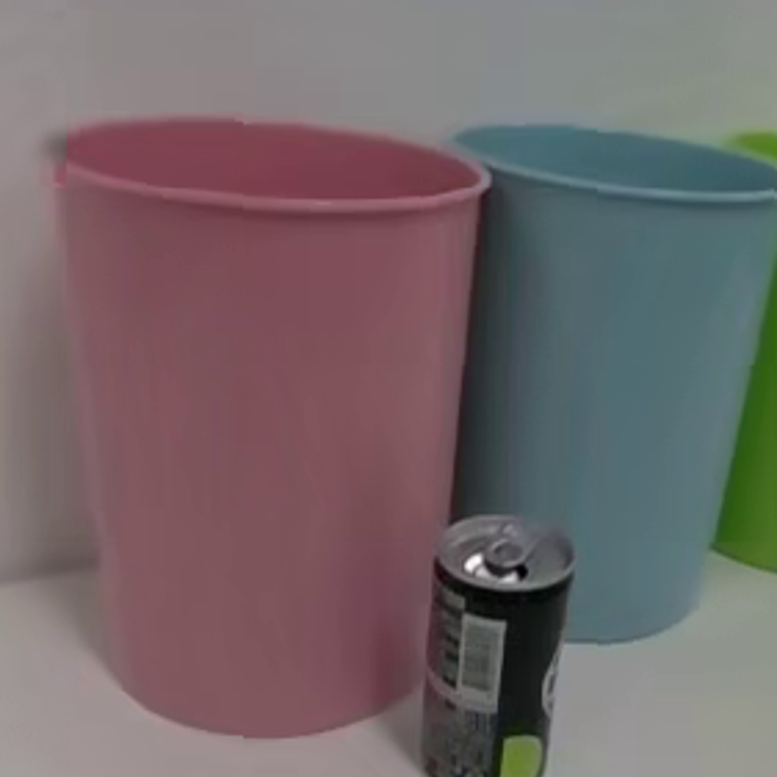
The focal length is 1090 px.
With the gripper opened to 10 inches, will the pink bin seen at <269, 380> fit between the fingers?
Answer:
Yes.
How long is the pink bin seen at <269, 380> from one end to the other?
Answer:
10.4 inches.
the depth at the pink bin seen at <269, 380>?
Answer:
15.0 inches.
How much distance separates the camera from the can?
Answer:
15.4 inches.
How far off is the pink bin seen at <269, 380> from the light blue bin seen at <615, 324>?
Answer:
6.1 inches.
